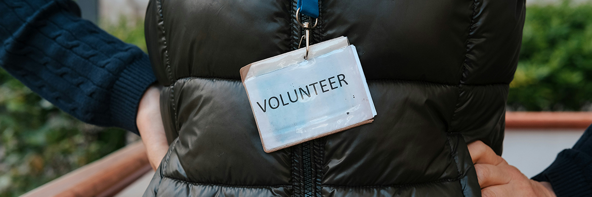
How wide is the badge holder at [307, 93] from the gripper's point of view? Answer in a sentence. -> I'd put it at 10.5 centimeters.
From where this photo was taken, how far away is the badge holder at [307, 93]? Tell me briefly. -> 32.2 centimeters.
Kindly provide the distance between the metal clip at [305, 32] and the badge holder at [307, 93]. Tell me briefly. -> Straight line: 4.9 centimeters.
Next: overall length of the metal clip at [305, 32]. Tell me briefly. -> Somewhere around 4.1 centimeters.
